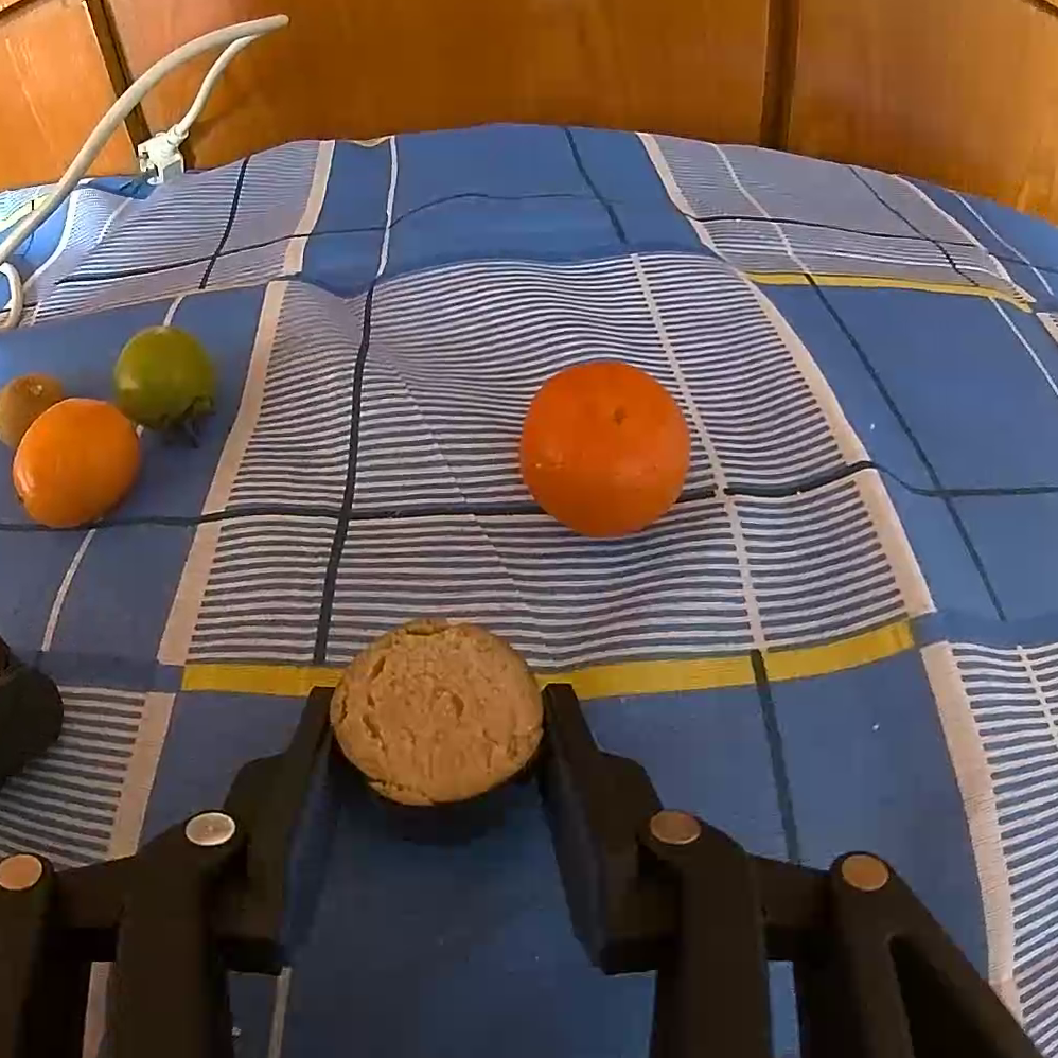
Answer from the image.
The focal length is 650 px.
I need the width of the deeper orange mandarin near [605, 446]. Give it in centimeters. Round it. Approx. 4 centimetres.
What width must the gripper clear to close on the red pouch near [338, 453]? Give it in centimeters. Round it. I don't see the red pouch anywhere in the frame.
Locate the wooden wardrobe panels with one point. [454, 4]
